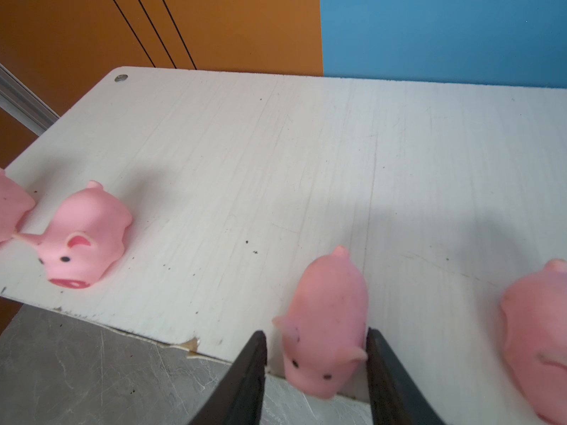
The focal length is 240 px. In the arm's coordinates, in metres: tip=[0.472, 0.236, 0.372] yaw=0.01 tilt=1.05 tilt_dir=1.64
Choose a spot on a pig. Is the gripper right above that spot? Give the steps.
Pig: at (324, 323)
Spot straight below the gripper: (312, 342)
Error right in the picture ≈ 0.006 m
Error up in the picture ≈ 0.004 m
Picture right, in the arm's axes = (cos(yaw), sin(yaw)) = (cos(0.01), sin(0.01)) = (1.000, 0.010)
Picture up, in the arm's axes = (-sin(yaw), cos(yaw)) = (-0.010, 1.000)
Move = error right * picture right + error up * picture up = 0.006 * (1.000, 0.010) + 0.004 * (-0.010, 1.000) = (0.006, 0.004) m
Goal = tip + move = (0.472, 0.236) + (0.006, 0.004) = (0.478, 0.240) m
Length of the move = sqrt(0.006^2 + 0.004^2) = 0.007 m
Lined up (within 0.02 m)? 0.007 < 0.02, so yes
